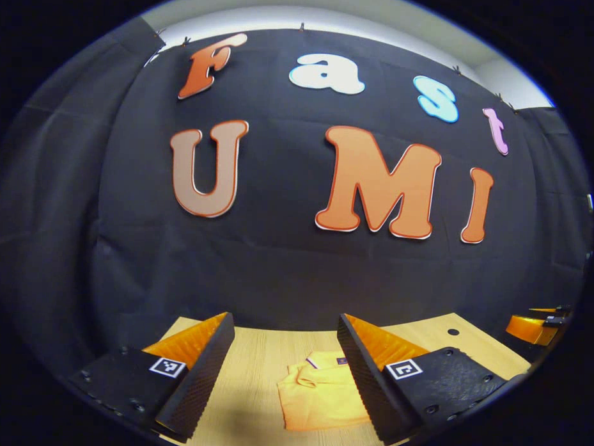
**Question:** Compute the norm of the vector from point column 316, row 132 to the tabletop located at column 256, row 373.
**Answer:** About 72.3 cm, straight-line.

**Question:** Distance to point column 316, row 132 exceeds distance to the tabletop located at column 256, row 373 by how much?
**Answer:** It's 13.9 cm farther away.

**Question:** Say the depth of point column 212, row 133.
**Answer:** That's 50.3 cm.

**Question:** Give the depth of point column 290, row 173 relative to the camera.
**Answer:** 51.2 cm from the camera.

